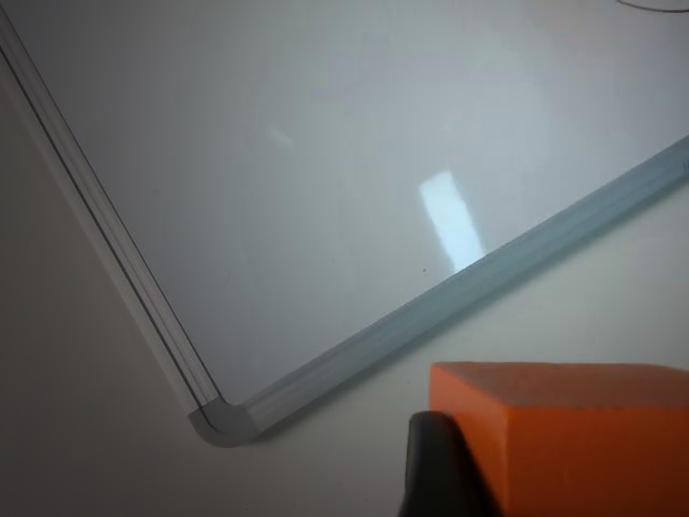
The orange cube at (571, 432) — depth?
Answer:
0.090 m
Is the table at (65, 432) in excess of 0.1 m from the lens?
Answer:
yes
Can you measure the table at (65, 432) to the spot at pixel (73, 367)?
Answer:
0.030 m
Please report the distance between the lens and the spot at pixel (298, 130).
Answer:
0.346 m
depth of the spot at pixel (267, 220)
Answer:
0.335 m
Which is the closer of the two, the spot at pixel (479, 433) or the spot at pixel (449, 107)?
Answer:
the spot at pixel (479, 433)
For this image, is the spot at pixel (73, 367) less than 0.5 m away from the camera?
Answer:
yes
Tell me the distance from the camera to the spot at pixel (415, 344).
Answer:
0.336 m
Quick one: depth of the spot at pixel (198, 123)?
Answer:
0.339 m
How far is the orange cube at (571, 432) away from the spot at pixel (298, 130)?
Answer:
0.278 m
